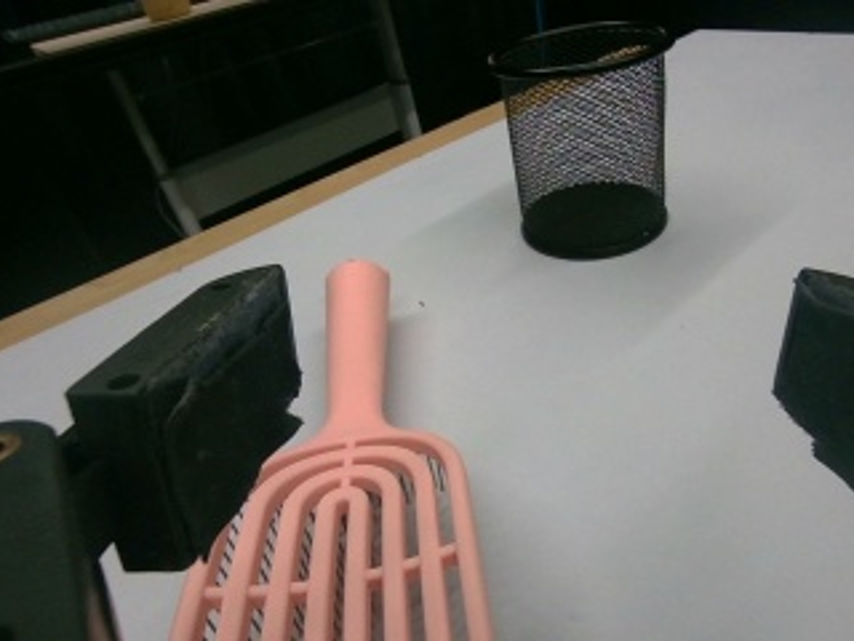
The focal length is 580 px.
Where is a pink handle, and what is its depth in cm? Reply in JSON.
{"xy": [358, 279], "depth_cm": 25.9}
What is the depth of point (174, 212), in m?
1.52
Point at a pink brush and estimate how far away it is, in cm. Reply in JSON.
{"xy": [356, 580], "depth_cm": 13.6}
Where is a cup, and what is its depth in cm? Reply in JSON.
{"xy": [580, 73], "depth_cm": 25.0}
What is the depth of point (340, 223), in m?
0.40
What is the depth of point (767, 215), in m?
0.32
